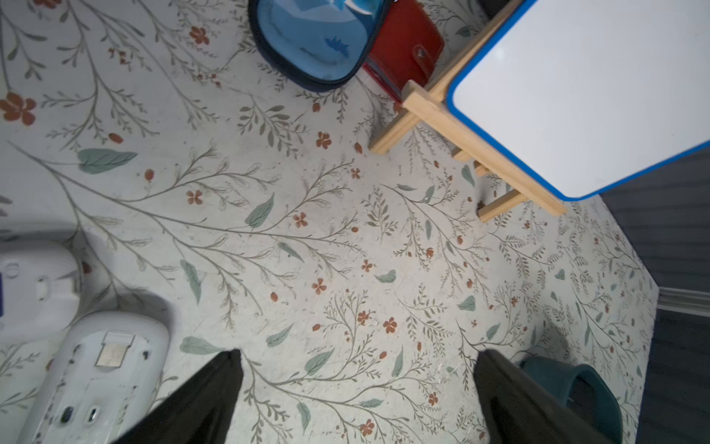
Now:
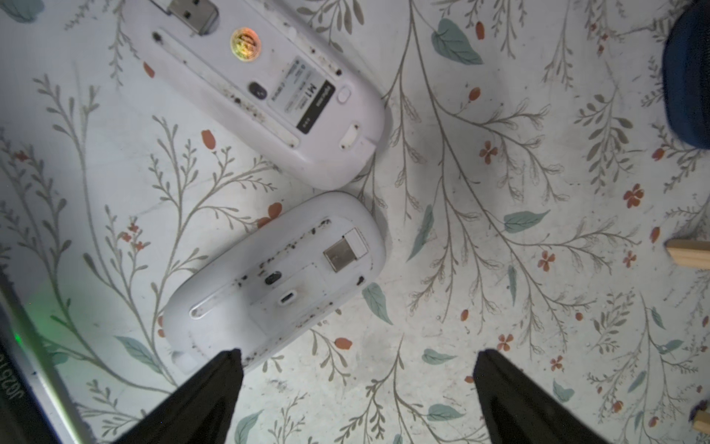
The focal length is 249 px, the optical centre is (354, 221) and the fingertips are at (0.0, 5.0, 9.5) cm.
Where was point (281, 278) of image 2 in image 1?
[74, 409]
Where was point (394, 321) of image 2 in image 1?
[225, 345]
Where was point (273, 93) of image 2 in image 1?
out of view
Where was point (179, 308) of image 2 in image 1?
out of view
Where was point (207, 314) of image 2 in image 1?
out of view
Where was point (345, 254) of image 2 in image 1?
[116, 351]
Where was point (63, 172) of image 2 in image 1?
out of view
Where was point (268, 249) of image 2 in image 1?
[45, 402]
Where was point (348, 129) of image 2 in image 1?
[36, 286]
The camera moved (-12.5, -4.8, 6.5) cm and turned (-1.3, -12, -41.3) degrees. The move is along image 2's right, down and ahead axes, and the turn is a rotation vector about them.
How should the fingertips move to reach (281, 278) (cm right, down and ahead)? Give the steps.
Match in image 1: (74, 409)
Lens distortion: small
With the camera's turn undone = (74, 409) rotated by (1.3, 12, 41.3) degrees = (132, 197)
Shift in x = 132 - 281 = -149 px
Pixels from centre = 132 - 354 = -222 px
Depth = (focal length * move right - pixels from centre * move ahead) / shift = (249 * (-12.5) - (-222) * 6.5) / (-149) = (-3112.5 - (-1443)) / (-149) = -1669.5 / (-149) = 11.2 cm
Right of the camera ≈ -3.3 cm
Down from the camera ≈ 2.4 cm
From the fingertips = (right, down, depth) - fingertips = (-3.3, 2.4, 11.2) - (0.0, 5.0, 9.5) = (-3.3, -2.6, 1.7) cm
If I closed now, would that point be between the fingertips? no
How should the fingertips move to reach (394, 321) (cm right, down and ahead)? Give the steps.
Match in image 1: (225, 345)
Lens distortion: small
With the camera's turn undone = (225, 345) rotated by (1.3, 12, 41.3) degrees = (242, 240)
Shift in x = 242 - 394 = -152 px
Pixels from centre = 242 - 354 = -112 px
Depth = (focal length * move right - pixels from centre * move ahead) / shift = (249 * (-12.5) - (-112) * 6.5) / (-152) = (-3112.5 - (-728)) / (-152) = -2384.5 / (-152) = 15.7 cm
Right of the camera ≈ 2.5 cm
Down from the camera ≈ 5.9 cm
From the fingertips = (right, down, depth) - fingertips = (2.5, 5.9, 15.7) - (0.0, 5.0, 9.5) = (2.5, 0.9, 6.2) cm
If I closed now, would that point be between the fingertips? no
